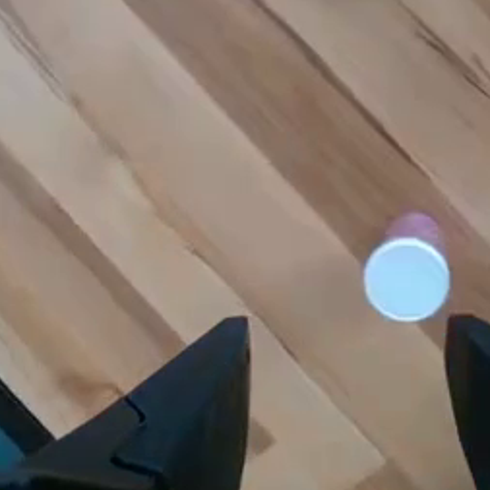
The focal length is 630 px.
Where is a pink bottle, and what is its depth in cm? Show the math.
Pixel: (405, 277)
Endpoints: (363, 268), (448, 268)
Apparent size = 448 − 363 = 85 px
Physical size ≈ 2.7 cm
Distance from the camera = focal length × physical size ÷ apparent size = 630 × 2.7 ÷ 85 = 20.0 cm
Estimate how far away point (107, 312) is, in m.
0.29
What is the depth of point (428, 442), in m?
0.28
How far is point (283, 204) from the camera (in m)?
0.26
